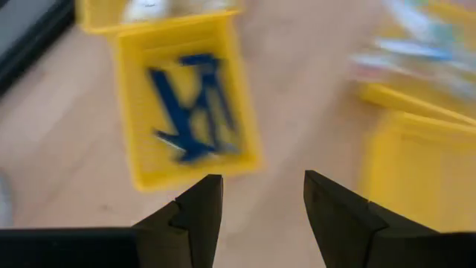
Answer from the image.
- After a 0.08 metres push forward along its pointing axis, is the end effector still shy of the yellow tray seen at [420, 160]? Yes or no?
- yes
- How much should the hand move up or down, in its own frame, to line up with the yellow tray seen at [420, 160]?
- 0.06 metres down
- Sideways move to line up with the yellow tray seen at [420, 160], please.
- 0.19 metres to the right
